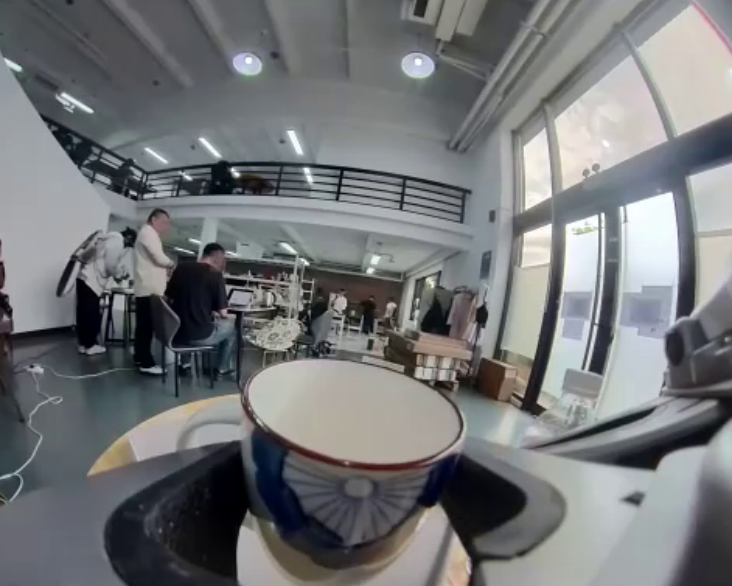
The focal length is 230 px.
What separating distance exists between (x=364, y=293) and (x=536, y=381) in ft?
14.974

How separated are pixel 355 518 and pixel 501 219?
4.178 m

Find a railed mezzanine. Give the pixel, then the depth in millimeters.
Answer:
[305, 179], 4546 millimeters

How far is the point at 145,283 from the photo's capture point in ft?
5.003

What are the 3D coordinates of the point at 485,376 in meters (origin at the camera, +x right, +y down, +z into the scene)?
(1.757, 1.160, 3.102)

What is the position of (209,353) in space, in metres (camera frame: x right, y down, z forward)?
(-1.407, 0.514, 1.777)

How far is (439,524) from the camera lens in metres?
0.184

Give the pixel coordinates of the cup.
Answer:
(348, 462)

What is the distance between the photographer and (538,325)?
276.5 cm

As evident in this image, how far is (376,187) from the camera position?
4.526 meters

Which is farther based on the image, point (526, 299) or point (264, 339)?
point (526, 299)

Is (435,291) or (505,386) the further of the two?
(435,291)

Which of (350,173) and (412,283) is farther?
(412,283)

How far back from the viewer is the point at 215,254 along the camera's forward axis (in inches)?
67.97

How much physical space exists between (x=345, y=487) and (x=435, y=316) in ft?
14.957

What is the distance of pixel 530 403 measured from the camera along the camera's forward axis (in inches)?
94.67

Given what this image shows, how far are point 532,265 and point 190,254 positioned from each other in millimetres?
7676

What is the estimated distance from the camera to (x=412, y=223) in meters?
4.327

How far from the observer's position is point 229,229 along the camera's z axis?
194.41 inches
